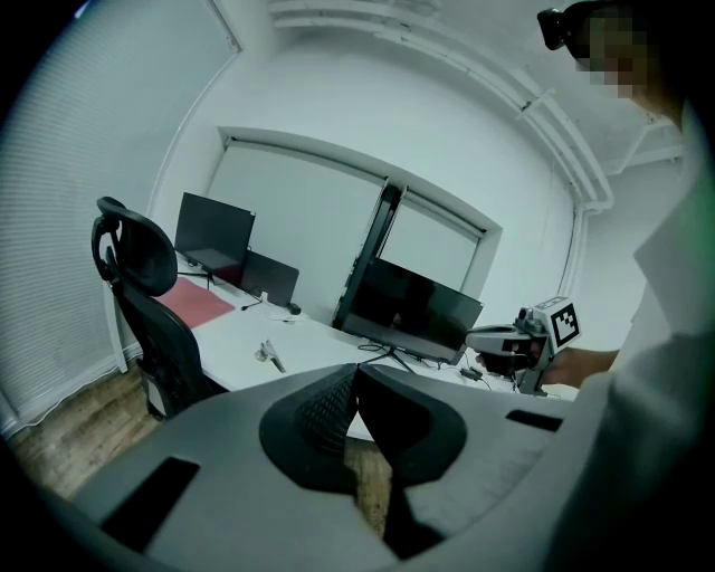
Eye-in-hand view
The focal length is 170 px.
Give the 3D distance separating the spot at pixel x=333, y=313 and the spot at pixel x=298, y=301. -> 253 millimetres
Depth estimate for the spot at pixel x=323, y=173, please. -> 1001 millimetres
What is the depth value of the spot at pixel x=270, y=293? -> 911 millimetres
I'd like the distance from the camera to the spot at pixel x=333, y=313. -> 1146 millimetres
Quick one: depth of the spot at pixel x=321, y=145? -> 876 millimetres
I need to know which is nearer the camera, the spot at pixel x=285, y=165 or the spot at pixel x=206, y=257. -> The spot at pixel x=206, y=257
